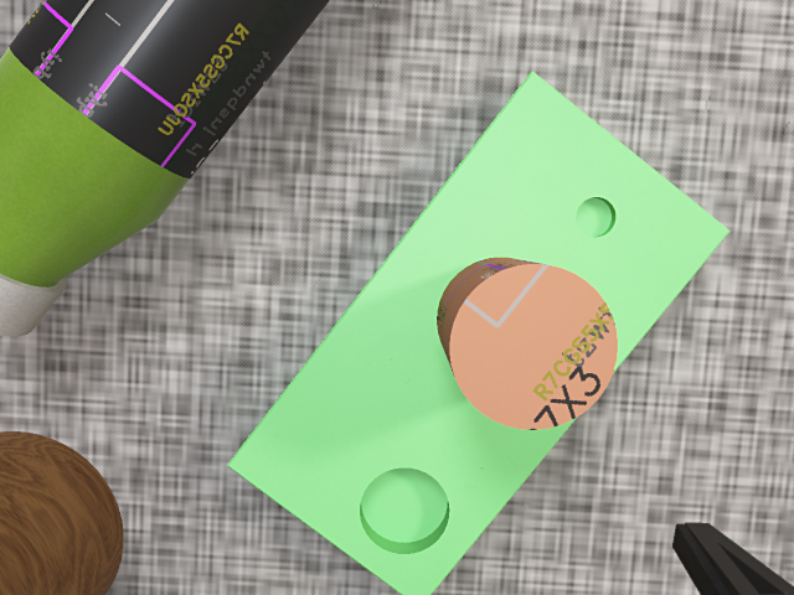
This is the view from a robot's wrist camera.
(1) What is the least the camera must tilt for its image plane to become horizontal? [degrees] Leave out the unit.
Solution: 5
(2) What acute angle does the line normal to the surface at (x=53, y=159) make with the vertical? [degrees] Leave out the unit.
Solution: 19
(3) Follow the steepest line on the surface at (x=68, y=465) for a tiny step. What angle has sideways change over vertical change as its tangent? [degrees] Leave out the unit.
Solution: 2
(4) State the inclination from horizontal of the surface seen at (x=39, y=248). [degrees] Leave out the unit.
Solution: 46
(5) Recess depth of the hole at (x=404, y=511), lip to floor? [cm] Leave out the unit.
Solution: 0.6
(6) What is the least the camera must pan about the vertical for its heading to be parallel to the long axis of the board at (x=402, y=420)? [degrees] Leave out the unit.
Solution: 36
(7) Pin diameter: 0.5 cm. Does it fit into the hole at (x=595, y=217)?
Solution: yes
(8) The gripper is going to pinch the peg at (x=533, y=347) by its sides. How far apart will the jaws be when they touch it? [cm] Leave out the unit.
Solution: 3.0
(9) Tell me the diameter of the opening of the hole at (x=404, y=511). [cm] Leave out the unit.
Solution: 2.2
